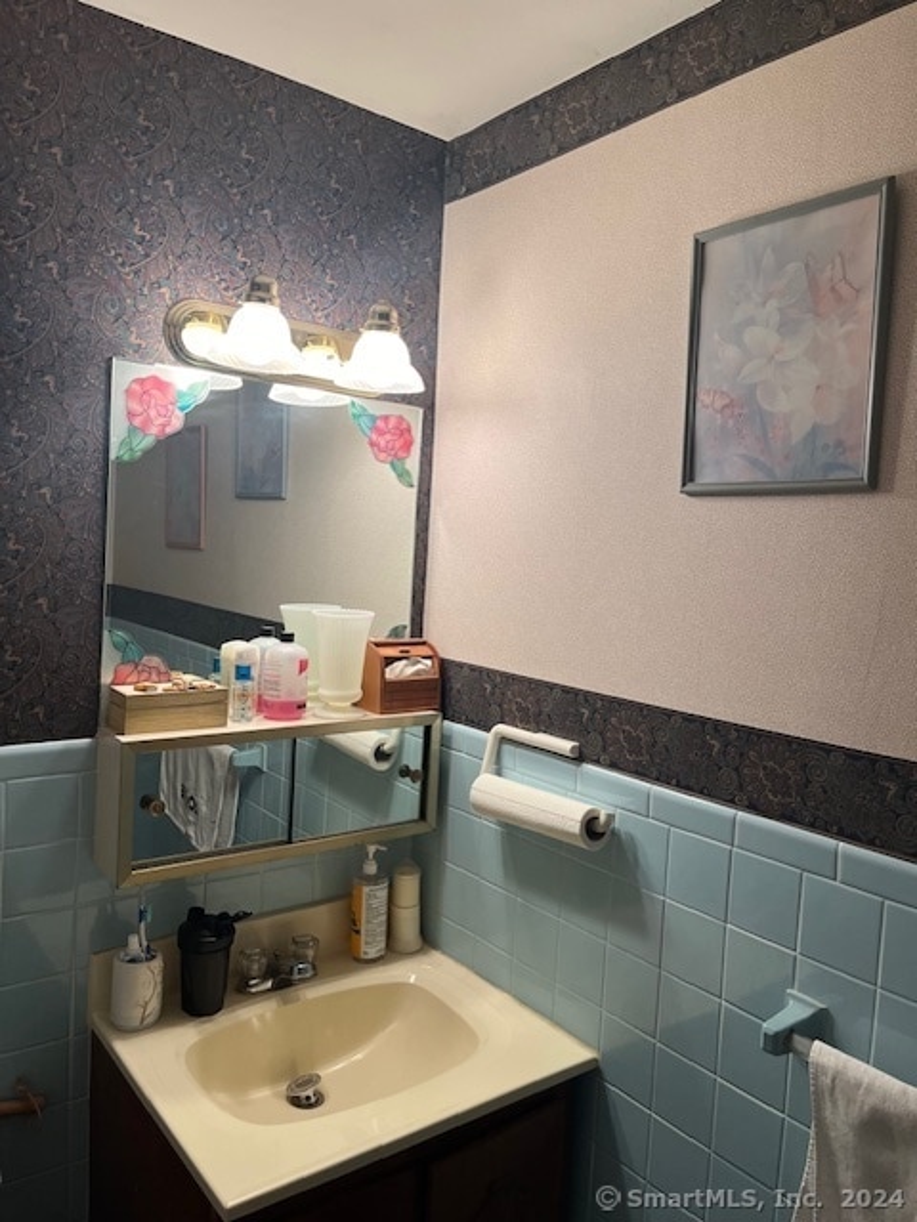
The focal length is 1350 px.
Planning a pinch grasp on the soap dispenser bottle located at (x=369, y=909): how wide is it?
Around 0.06 m, I'd say.
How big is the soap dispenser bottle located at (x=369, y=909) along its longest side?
0.20 m.
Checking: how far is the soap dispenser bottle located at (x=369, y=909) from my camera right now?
Approximately 2.36 m.
